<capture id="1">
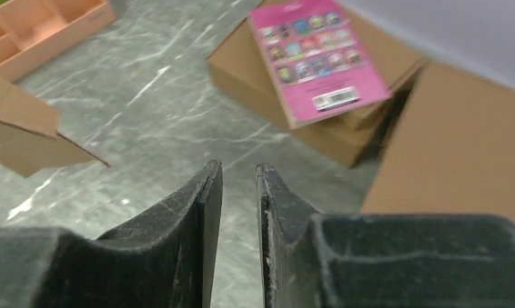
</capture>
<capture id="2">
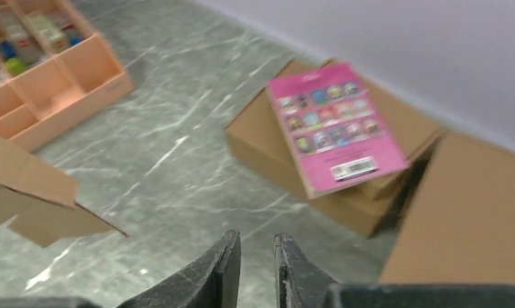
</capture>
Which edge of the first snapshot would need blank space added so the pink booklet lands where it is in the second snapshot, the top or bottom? Top.
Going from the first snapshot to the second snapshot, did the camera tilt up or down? Up.
